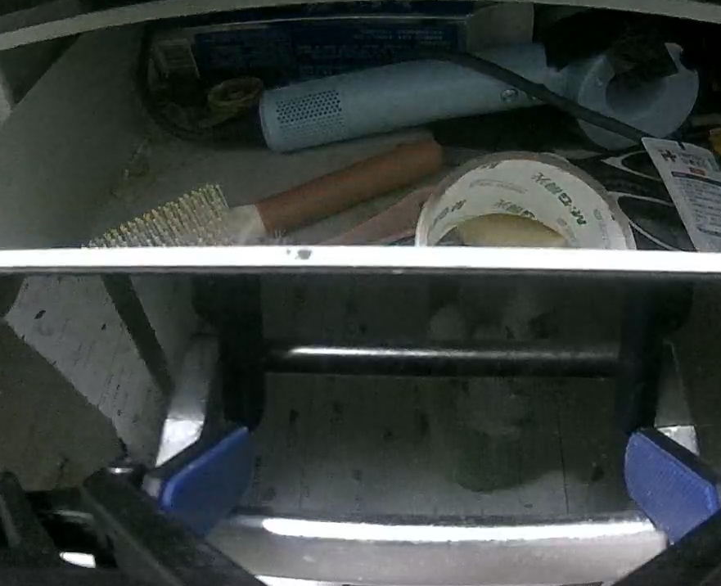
How far does the camera sit from pixel (409, 173), in cm? Just the number.
31.4
Which is farther out, pixel (125, 110) or pixel (29, 119)?
pixel (125, 110)
Along the viewing direction, how far away is pixel (103, 49), in cm? Just the number.
32.0
Work out how far pixel (439, 26) is from the camera's viewpoint. (Unit: cm) Just the number.
33.6
Pixel (388, 92) vs pixel (78, 507): is the first one nearer the camera?
Nope
How far off is pixel (103, 49) from pixel (29, 119), in cm? Just the number.
8.3
What's the length of the vector from pixel (125, 110) to pixel (388, 92), in cm? Just the number.
16.4
